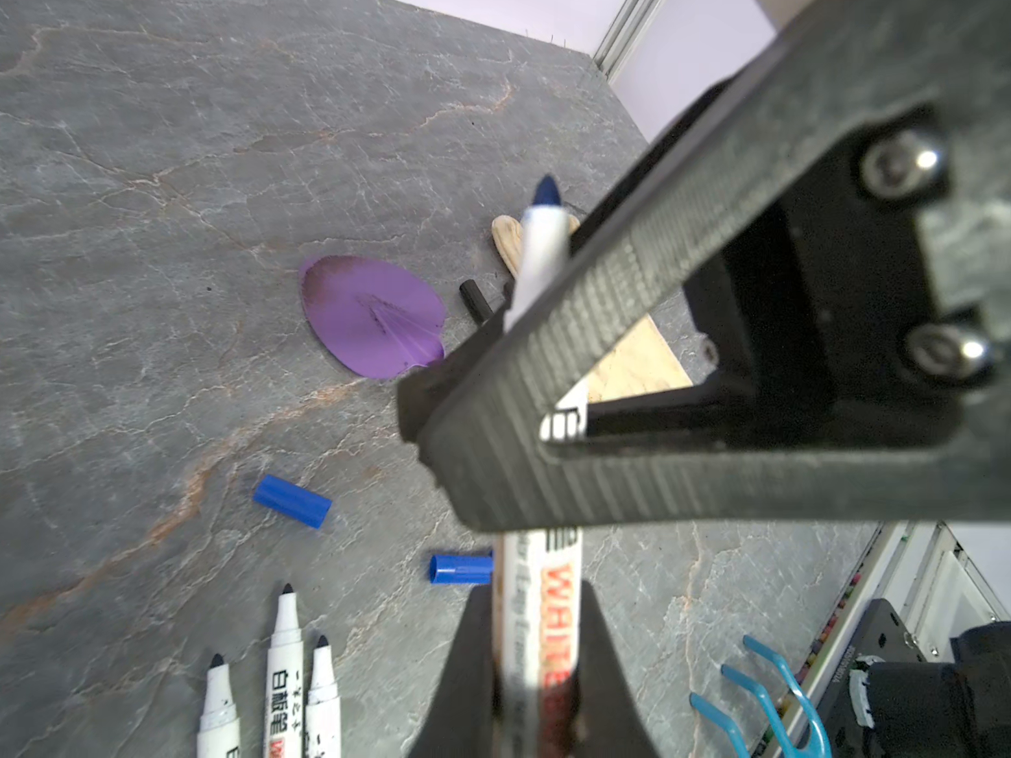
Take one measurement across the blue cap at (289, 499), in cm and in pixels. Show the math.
Real span ≈ 3.5 cm
Endpoints: (258, 485), (325, 515)
Apparent span = √((325 − 258)² + (515 − 485)²) = 73 px
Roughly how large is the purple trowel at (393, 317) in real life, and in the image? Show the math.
Real span ≈ 8.3 cm
Endpoints: (307, 317), (444, 317)
Apparent span = 444 − 307 = 137 px
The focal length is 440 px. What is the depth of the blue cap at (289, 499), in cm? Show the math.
Distance from the camera = focal length × real span ÷ apparent span = 440 × 3.5 ÷ 73 = 21.1 cm
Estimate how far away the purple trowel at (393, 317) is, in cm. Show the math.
Distance from the camera = focal length × real span ÷ apparent span = 440 × 8.3 ÷ 137 = 26.7 cm
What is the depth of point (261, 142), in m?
0.313
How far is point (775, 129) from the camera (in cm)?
4.5
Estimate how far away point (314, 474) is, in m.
0.233
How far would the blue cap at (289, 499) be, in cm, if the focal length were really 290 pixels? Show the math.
Distance from the camera = focal length × real span ÷ apparent span = 290 × 3.5 ÷ 73 = 13.9 cm
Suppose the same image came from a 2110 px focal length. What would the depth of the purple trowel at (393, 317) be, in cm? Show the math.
Distance from the camera = focal length × real span ÷ apparent span = 2110 × 8.3 ÷ 137 = 127.8 cm
